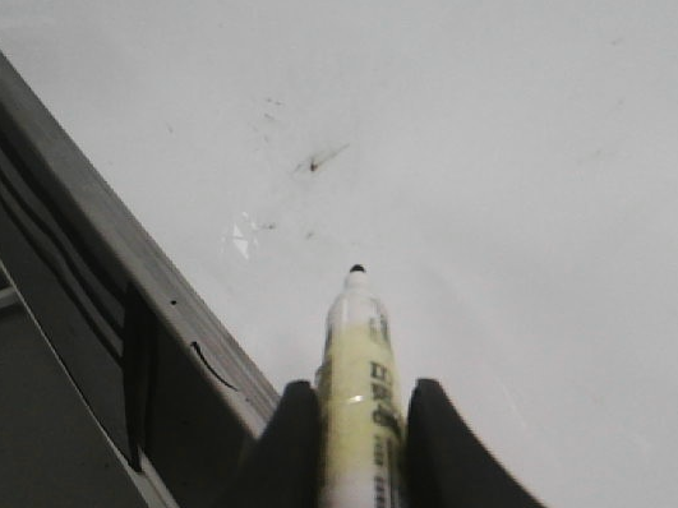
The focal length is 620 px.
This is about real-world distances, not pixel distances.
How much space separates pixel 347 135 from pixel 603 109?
10.9cm

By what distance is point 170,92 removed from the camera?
0.335m

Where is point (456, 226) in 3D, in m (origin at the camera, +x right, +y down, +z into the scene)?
(0.048, -0.011, 0.255)

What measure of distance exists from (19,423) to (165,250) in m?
1.013

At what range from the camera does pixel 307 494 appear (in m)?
0.083

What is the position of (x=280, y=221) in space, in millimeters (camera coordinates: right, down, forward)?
(-27, -15, 286)

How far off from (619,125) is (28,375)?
119.6 centimetres

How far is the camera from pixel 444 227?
0.256 meters

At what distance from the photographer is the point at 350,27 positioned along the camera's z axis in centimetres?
30.6

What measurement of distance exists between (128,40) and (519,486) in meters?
0.348

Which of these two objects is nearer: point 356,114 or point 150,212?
point 356,114

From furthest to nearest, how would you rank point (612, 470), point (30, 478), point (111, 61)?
point (30, 478)
point (111, 61)
point (612, 470)

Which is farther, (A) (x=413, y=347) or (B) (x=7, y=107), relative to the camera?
(B) (x=7, y=107)

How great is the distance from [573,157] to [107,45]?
0.265 metres

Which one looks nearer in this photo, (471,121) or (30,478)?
(471,121)

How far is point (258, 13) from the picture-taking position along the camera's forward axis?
0.330 meters

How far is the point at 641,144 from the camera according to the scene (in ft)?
0.778

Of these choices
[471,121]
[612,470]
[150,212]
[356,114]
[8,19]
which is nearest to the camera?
[612,470]

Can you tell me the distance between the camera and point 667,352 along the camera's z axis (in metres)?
0.213

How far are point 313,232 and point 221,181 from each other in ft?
0.192

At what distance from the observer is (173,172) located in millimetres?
318

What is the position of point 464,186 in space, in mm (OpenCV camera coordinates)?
(52, -28, 259)

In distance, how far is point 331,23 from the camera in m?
0.310
